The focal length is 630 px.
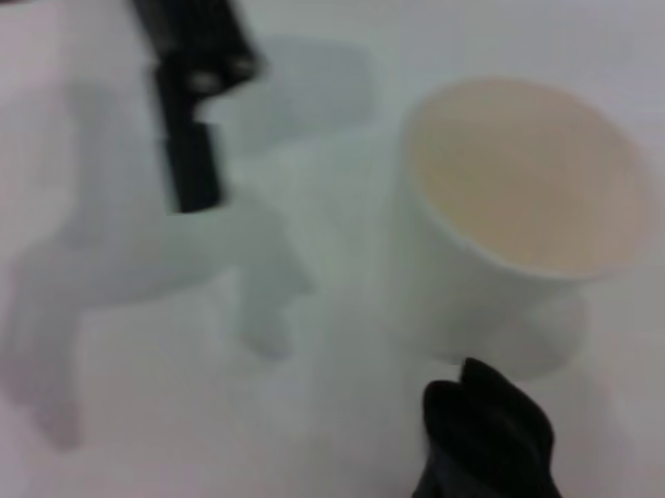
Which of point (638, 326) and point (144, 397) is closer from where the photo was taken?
point (144, 397)

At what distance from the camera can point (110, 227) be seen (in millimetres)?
243

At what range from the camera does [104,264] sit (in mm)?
235

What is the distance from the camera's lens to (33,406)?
0.207 meters

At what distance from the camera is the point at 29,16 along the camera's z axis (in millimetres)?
285

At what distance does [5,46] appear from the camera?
27.4 cm

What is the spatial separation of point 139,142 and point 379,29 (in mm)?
139

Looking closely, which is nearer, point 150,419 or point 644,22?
point 150,419

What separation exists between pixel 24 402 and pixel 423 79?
0.739 ft

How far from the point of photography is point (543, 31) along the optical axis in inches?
13.79

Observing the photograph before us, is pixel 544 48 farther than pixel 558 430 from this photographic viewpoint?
Yes

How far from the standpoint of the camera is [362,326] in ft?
0.800

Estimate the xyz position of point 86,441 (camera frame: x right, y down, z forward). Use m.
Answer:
(-0.081, 0.062, 0.205)

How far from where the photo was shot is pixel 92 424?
20.8 centimetres

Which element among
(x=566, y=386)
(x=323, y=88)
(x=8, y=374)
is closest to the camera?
(x=8, y=374)

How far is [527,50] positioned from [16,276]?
27.1 cm

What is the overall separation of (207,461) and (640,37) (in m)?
0.329

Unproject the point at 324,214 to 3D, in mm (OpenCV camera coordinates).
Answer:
(-6, -15, 265)

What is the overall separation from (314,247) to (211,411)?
0.251 ft

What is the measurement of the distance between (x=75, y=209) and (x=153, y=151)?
0.131 ft

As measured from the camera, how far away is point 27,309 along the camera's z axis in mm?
221

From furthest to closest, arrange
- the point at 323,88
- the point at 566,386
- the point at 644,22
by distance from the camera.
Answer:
1. the point at 644,22
2. the point at 323,88
3. the point at 566,386

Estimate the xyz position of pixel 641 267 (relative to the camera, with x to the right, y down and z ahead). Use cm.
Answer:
(13.6, 0.8, 28.6)
